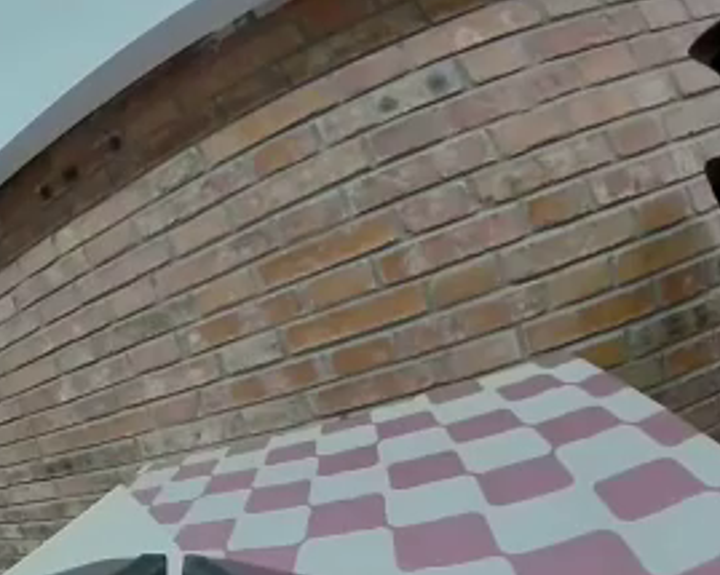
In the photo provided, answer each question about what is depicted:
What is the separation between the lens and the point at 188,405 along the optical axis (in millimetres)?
684

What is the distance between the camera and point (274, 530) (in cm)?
39.5

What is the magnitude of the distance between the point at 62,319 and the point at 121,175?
328 millimetres

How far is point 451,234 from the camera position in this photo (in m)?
0.667

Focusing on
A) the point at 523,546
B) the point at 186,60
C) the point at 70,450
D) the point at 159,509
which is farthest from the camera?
the point at 70,450

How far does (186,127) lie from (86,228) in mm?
276

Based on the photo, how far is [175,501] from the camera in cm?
50.6

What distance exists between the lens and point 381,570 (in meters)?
0.308

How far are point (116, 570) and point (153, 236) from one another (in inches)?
27.04

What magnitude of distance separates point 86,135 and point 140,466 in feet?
2.281

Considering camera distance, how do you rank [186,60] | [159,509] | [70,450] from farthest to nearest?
[70,450] > [186,60] > [159,509]

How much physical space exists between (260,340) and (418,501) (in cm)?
38.1

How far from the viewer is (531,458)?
42.4cm

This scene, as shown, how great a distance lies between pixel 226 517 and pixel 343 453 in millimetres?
186

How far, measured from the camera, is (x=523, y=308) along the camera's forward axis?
2.214 ft

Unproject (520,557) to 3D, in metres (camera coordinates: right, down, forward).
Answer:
(0.140, 0.195, 0.291)

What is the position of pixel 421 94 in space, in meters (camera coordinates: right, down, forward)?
(0.108, -0.293, 0.653)

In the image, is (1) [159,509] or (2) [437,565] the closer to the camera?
(2) [437,565]

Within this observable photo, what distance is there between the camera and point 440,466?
458 millimetres

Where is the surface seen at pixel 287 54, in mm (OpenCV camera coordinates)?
(-91, -384, 645)

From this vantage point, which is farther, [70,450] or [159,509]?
[70,450]

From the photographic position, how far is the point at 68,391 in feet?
2.240

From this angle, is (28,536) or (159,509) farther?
(28,536)
